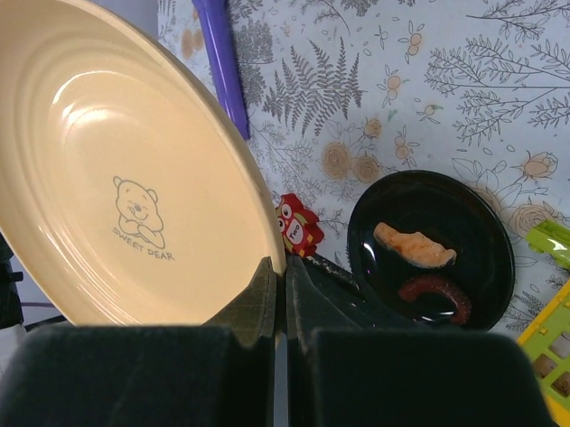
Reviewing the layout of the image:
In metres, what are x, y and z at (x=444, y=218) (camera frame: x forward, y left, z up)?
(0.287, -0.130, -0.004)

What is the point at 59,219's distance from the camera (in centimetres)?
21.7

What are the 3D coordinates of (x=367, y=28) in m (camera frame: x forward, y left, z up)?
(0.320, -0.074, 0.167)

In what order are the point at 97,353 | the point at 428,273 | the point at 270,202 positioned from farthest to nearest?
the point at 428,273
the point at 270,202
the point at 97,353

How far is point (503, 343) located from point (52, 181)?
0.235m

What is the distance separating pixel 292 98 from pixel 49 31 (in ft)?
0.948

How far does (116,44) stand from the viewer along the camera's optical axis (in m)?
0.138

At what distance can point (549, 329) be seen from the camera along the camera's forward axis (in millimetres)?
219

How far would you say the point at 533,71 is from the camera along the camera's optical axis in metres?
0.231

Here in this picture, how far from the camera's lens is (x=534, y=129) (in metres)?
0.236

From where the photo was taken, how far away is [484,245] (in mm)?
261

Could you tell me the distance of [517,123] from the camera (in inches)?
9.55

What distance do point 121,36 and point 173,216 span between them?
80 millimetres

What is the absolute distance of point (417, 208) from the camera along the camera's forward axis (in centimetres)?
30.5

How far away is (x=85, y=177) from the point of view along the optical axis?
193 millimetres

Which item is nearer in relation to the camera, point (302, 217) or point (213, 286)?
point (213, 286)

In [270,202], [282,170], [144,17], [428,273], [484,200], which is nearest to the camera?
[270,202]

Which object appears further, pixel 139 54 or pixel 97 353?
pixel 139 54

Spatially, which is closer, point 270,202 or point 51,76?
point 270,202

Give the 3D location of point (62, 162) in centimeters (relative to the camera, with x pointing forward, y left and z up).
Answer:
(19.6, 12.3, 2.8)

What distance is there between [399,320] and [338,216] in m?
0.123

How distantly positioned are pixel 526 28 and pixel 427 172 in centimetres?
11.1

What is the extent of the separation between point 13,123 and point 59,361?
208 millimetres
